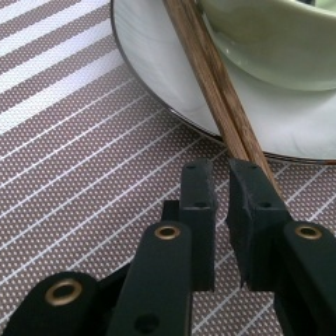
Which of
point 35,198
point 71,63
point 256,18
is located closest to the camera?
point 256,18

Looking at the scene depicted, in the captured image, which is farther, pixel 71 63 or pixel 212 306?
pixel 71 63

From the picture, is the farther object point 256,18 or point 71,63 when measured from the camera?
point 71,63

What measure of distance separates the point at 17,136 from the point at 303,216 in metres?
0.14

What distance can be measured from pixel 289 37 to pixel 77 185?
0.11 meters

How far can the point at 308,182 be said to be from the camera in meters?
0.14

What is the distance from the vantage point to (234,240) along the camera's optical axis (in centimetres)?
9.0

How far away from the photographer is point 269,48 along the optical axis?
11.3 cm

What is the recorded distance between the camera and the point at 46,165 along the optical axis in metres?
0.15

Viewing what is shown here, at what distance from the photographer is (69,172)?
0.15 meters

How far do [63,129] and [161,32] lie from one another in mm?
74

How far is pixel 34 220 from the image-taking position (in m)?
0.14

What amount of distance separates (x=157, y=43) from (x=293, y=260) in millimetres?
135

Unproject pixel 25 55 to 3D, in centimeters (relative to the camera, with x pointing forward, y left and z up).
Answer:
(17.5, 7.9, 6.3)

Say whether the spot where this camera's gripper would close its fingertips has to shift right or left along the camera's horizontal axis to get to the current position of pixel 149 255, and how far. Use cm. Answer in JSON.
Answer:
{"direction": "left", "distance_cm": 2.2}

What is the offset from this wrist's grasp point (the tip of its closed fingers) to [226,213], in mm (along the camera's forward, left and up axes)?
(20, -8, -12)

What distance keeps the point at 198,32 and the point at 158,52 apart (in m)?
0.05

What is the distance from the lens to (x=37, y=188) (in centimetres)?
14.4

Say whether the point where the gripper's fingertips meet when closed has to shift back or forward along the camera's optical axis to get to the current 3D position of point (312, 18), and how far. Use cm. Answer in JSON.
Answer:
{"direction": "back", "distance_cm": 2.4}

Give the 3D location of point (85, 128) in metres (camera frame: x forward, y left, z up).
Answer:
(0.156, 0.041, 0.020)

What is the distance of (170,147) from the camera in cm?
15.1

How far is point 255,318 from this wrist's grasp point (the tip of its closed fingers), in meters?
0.06

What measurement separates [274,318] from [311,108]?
101 millimetres

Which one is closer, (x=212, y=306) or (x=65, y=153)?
(x=212, y=306)

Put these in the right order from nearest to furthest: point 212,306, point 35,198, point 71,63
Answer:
point 212,306
point 35,198
point 71,63

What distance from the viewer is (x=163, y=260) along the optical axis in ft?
0.20

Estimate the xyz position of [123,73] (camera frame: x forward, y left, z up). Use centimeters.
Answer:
(16.9, 2.4, 5.2)
